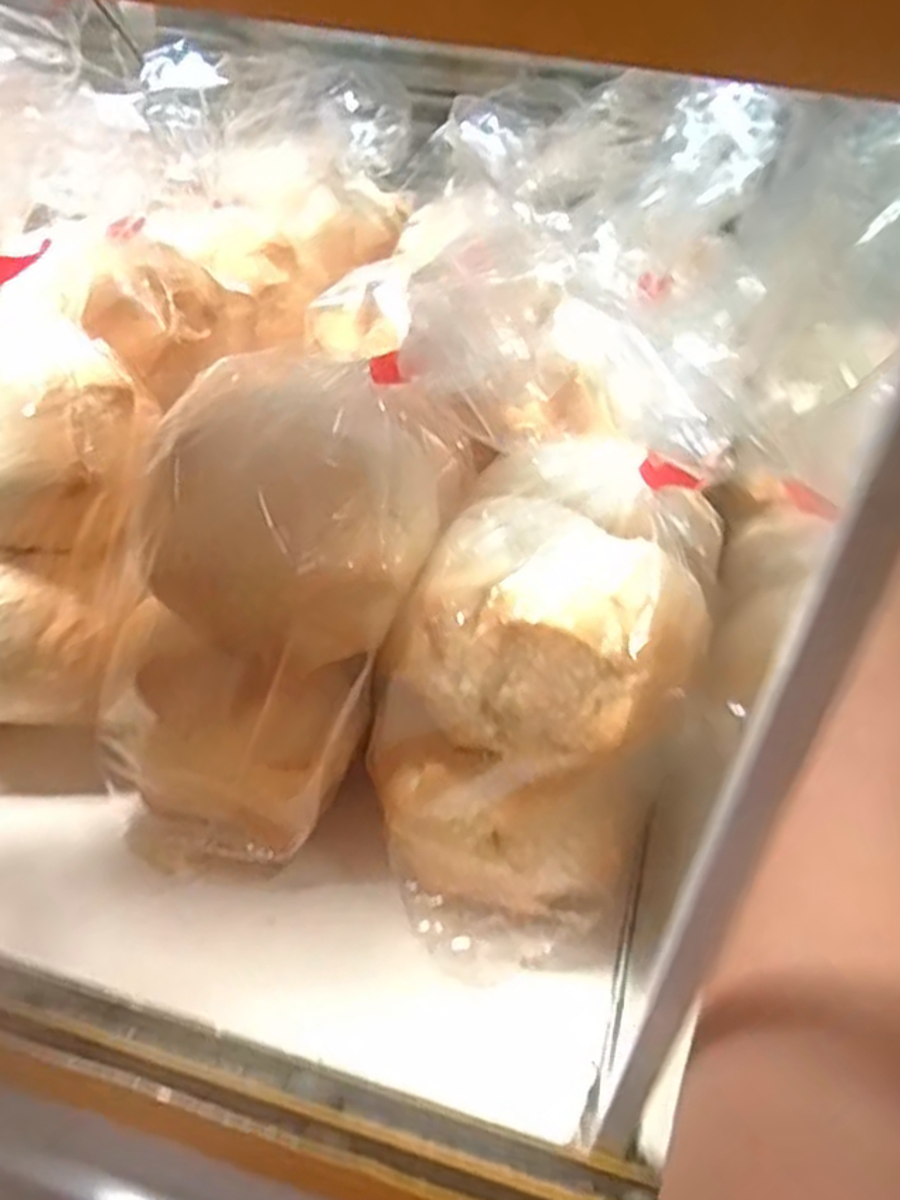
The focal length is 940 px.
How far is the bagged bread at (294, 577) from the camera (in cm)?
26.2
